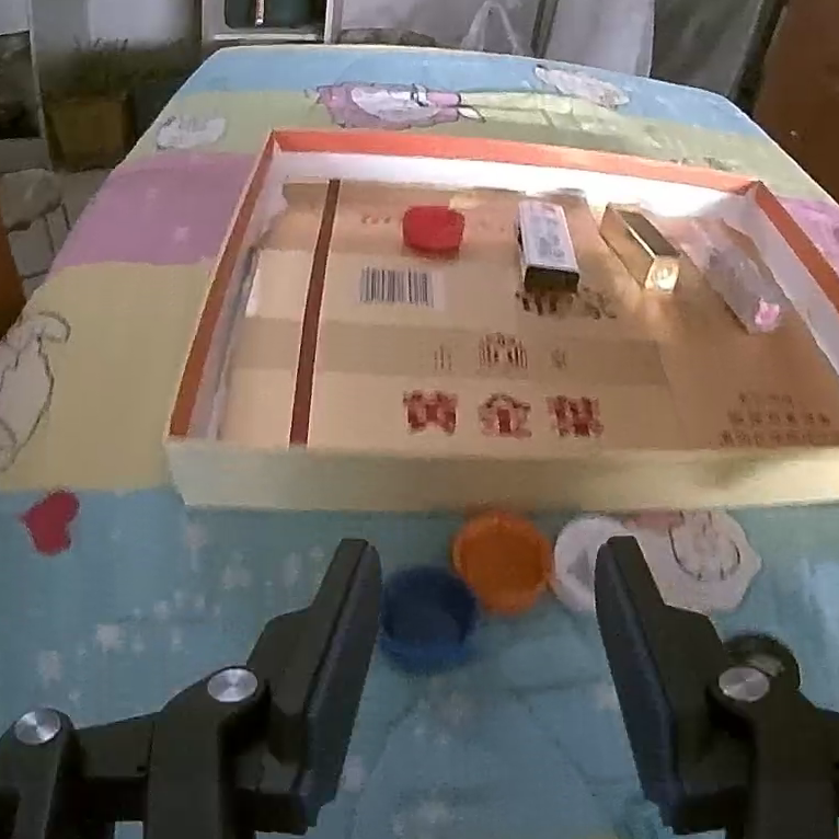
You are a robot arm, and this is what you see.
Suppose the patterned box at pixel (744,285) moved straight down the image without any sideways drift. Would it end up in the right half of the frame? yes
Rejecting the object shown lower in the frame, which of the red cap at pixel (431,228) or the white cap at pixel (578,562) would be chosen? the red cap
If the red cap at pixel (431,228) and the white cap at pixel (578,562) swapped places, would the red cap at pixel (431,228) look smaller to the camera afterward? no
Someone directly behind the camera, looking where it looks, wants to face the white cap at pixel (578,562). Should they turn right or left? right
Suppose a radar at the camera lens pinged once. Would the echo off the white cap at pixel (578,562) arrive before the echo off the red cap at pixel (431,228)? yes
